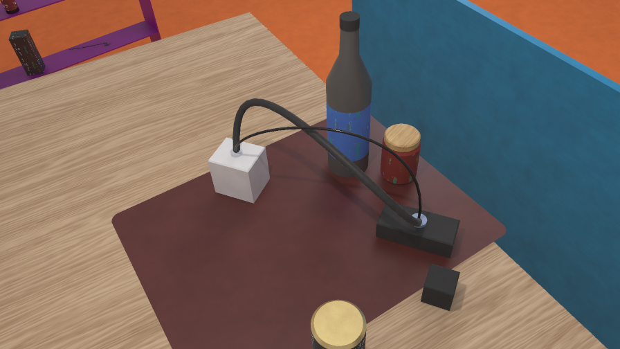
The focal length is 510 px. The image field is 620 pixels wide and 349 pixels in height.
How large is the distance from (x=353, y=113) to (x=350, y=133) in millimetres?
120

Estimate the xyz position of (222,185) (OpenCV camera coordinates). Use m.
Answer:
(-0.155, 0.020, 0.898)

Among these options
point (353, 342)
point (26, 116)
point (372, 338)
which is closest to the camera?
point (353, 342)

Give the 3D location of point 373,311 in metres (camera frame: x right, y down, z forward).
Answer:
(0.092, 0.200, 0.740)

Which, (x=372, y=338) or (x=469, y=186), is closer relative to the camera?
(x=372, y=338)

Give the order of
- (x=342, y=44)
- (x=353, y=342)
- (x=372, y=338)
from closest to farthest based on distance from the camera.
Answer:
1. (x=353, y=342)
2. (x=372, y=338)
3. (x=342, y=44)

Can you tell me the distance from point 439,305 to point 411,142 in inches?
10.67

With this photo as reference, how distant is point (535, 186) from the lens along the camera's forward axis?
1.182 m

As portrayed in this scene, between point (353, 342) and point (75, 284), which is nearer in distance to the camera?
point (353, 342)

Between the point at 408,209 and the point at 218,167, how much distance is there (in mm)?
327

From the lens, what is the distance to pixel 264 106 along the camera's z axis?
0.799 metres

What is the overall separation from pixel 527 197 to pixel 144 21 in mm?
2214

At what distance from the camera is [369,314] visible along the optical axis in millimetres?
737

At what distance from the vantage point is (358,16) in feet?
2.445

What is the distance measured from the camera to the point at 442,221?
80.6 cm

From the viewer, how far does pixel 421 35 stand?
1.333m

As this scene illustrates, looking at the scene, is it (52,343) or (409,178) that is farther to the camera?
(409,178)

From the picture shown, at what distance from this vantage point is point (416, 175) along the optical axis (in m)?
0.929

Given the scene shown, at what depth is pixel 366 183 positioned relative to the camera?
28.15 inches

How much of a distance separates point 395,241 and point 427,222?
0.061 m

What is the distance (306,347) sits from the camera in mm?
705

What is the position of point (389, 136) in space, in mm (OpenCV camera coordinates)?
(136, -64, 865)

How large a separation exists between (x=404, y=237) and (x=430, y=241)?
0.137 feet
